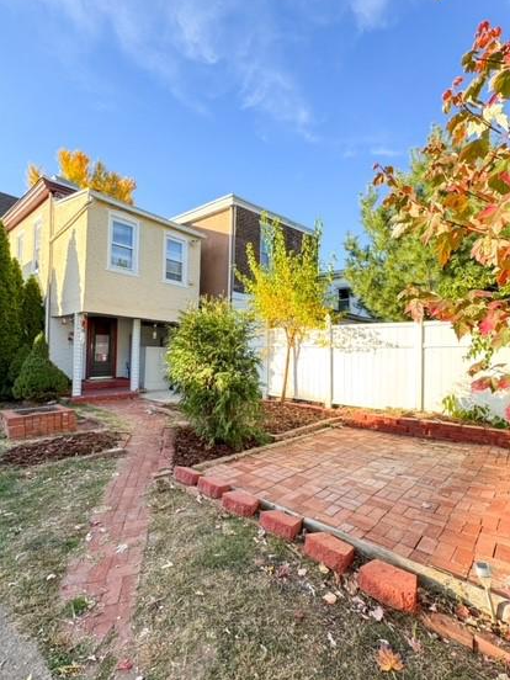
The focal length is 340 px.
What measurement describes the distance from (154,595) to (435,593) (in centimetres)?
176

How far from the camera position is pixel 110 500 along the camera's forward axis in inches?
135

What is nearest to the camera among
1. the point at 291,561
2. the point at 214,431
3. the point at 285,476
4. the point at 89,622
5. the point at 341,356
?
the point at 89,622

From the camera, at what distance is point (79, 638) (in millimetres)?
1803

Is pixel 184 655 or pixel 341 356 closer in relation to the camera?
pixel 184 655

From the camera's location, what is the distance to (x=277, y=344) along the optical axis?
366 inches

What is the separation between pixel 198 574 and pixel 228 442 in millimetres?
2689

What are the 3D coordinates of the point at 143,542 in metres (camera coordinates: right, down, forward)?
(-0.89, 1.63, 2.68)

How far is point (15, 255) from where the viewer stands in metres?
14.4

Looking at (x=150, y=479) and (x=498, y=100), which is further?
(x=150, y=479)

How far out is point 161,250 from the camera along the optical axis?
38.4 feet

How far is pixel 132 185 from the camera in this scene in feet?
66.5

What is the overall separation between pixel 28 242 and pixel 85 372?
5890 mm

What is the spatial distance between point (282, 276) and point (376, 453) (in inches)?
180

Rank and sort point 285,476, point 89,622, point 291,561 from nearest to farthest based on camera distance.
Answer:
point 89,622
point 291,561
point 285,476

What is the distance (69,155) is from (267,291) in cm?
1729

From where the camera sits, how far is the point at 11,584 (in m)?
2.25

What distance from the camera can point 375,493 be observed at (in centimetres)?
341

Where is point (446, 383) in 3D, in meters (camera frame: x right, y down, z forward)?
(3.65, 0.84, 6.45)

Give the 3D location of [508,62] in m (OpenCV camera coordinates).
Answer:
(0.94, -1.03, 1.28)

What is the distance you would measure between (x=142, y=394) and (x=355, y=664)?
10.1 meters

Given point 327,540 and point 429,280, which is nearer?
point 327,540

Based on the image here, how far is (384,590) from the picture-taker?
78.2 inches
